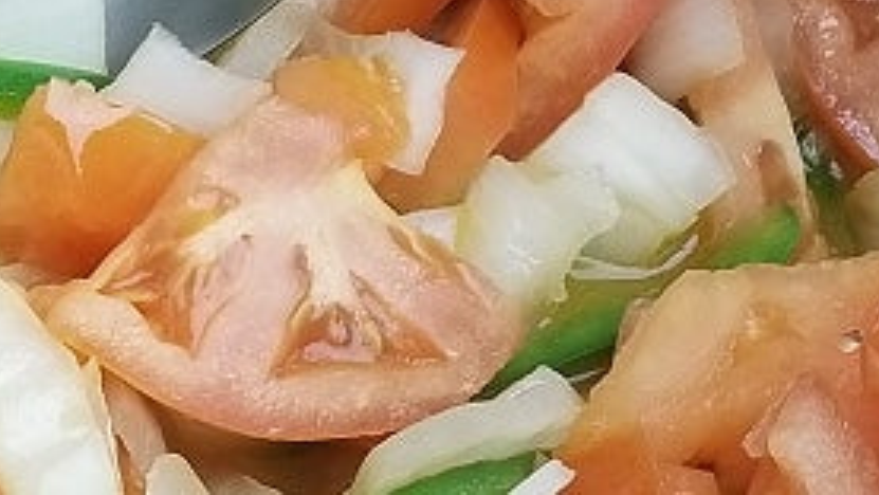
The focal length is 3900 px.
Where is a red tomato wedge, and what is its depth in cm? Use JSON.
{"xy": [284, 296], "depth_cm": 37.2}
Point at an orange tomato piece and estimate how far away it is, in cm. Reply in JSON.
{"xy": [80, 179], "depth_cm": 37.7}
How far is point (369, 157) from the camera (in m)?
0.387
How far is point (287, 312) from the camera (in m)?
0.372
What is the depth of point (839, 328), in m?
0.376
